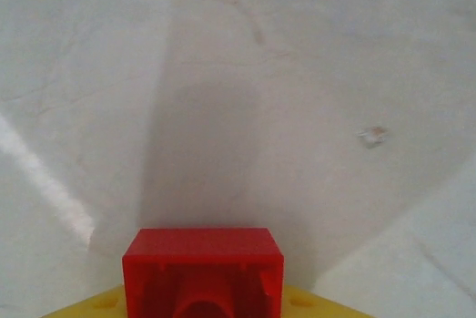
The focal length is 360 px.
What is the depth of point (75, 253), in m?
0.09
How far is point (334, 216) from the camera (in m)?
0.09
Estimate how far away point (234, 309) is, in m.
0.07
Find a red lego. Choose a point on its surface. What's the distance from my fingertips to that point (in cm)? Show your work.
Where the fingertips would meet: pixel (203, 304), depth ≈ 9.3 cm
Red lego: pixel (205, 287), depth ≈ 7.1 cm
Ahead = object depth − fingertip depth = 7.1 − 9.3 = -2.2 cm
Right of the fingertips ≈ 0.0 cm
Down from the fingertips ≈ -1.2 cm
Straight-line distance = √(ahead² + right² + down²) = √((-2.2)² + 0.0² + (-1.2)²) = 2.5 cm
